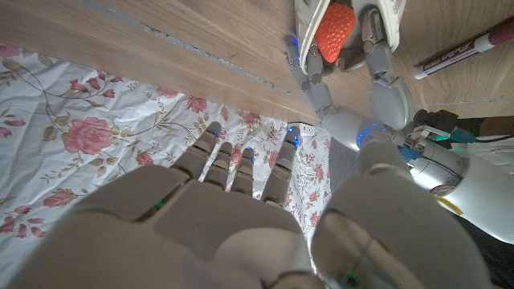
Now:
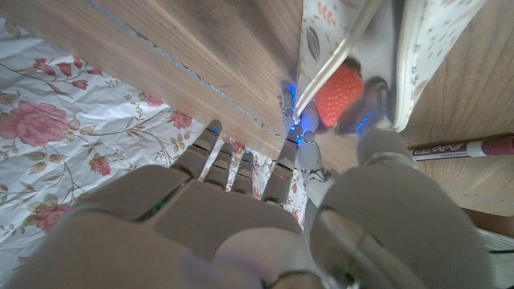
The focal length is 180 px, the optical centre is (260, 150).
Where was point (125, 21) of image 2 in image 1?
[139, 20]
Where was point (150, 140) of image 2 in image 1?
[177, 128]
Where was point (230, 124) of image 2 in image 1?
[241, 96]
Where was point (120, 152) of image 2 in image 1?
[157, 144]
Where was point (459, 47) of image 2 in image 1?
out of view
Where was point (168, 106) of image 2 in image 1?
[183, 94]
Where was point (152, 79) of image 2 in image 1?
[167, 70]
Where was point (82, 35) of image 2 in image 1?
[103, 47]
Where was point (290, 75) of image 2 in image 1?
[291, 26]
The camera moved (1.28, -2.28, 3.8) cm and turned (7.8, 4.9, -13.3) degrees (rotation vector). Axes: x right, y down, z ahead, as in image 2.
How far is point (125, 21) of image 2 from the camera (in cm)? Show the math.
Match in image 1: (139, 20)
Lens distortion: small, but non-square pixels can throw off triangulation
Depth ≈ 20.3 cm
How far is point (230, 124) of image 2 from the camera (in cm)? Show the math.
Match in image 1: (241, 96)
Lens distortion: small
Without the rotation = (241, 96) rotated by (-7.8, -4.9, 13.3) degrees = (236, 117)
Disparity in y = 117 − 124 = -7 px, too small to triangulate
Depth ≈ 48.7 cm
